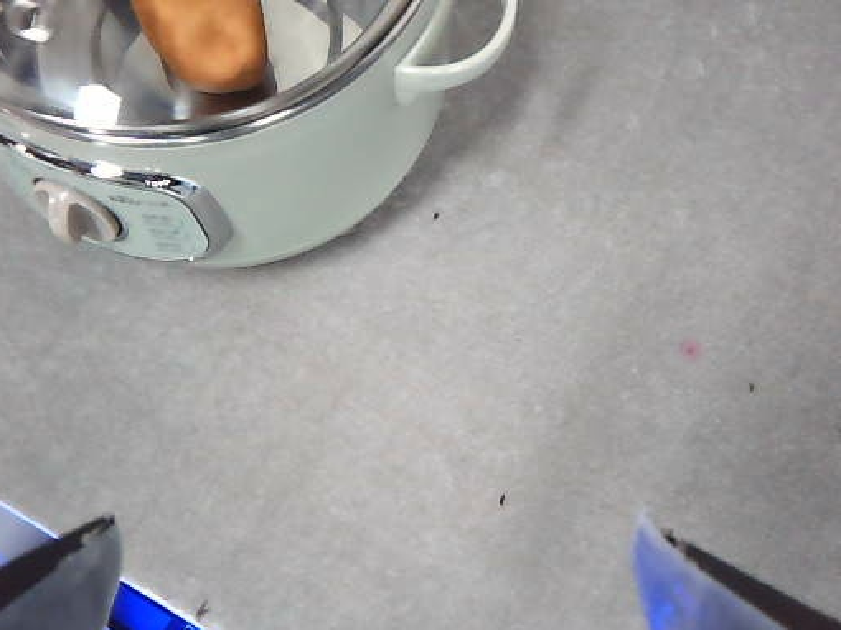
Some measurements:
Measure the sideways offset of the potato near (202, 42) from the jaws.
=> 84 mm to the left.
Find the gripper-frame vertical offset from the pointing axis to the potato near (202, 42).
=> 98 mm up.
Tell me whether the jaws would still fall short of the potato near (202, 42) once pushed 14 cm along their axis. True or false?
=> True.
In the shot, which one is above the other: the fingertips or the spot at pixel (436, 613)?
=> The fingertips.
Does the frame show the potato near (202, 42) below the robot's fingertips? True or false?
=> False.
